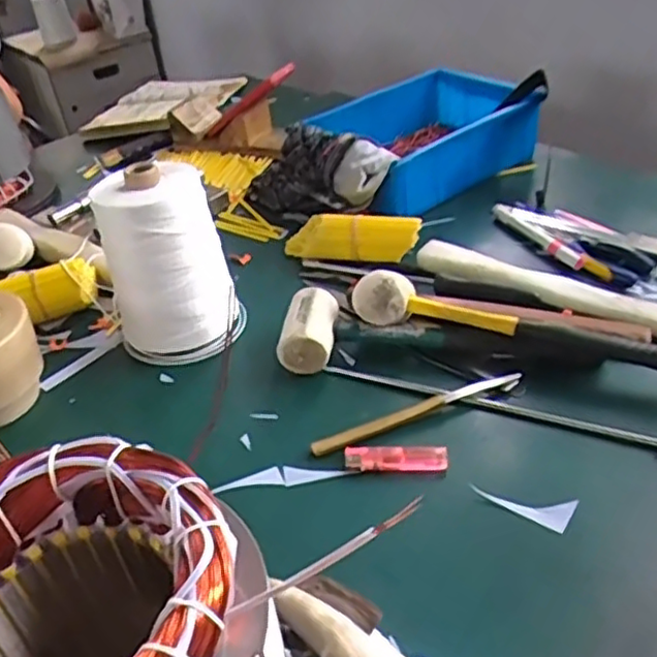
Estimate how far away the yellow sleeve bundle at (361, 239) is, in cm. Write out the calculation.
Edge pixels: (289, 238), (415, 245)
Actual size parallel to the image plane ≈ 14.1 cm
Size in pixels = √((415 - 289)² + (245 - 238)²) = 126 px
Focal length ≈ 690 px
Depth = focal length · actual size / size in pixels = 690 · 14.1 / 126 = 77.2 cm
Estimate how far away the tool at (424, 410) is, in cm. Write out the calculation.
Edge pixels: (311, 450), (520, 373)
Actual size parallel to the image plane ≈ 18.4 cm
Size in pixels = √((520 - 311)² + (450 - 373)²) = 223 px
Depth = focal length · actual size / size in pixels = 690 · 18.4 / 223 = 56.9 cm
